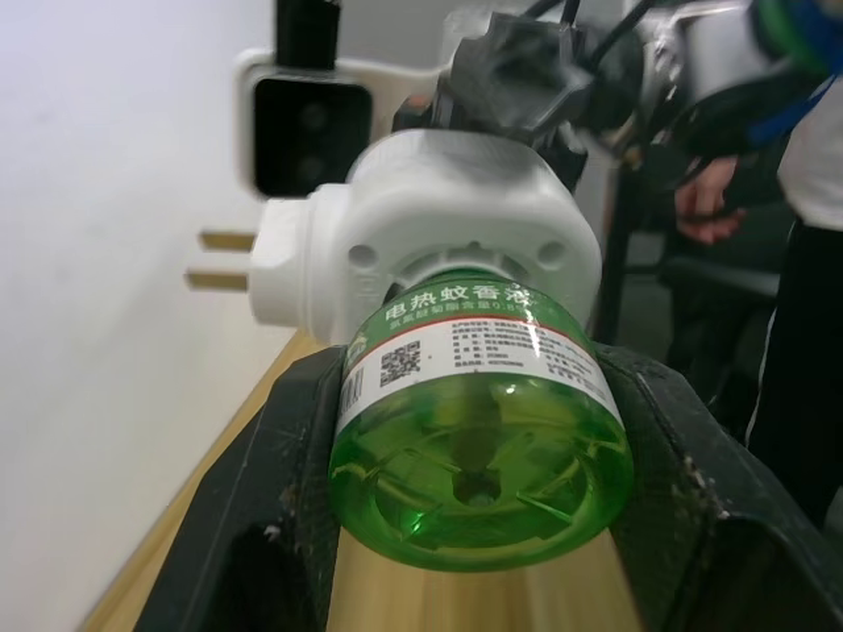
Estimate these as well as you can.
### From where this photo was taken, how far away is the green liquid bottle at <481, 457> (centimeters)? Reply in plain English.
The z-distance from the camera to the green liquid bottle at <481, 457> is 6.9 cm.

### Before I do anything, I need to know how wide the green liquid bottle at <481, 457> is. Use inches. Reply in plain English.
To fit around the green liquid bottle at <481, 457>, the fingers should spread 1.5 in.

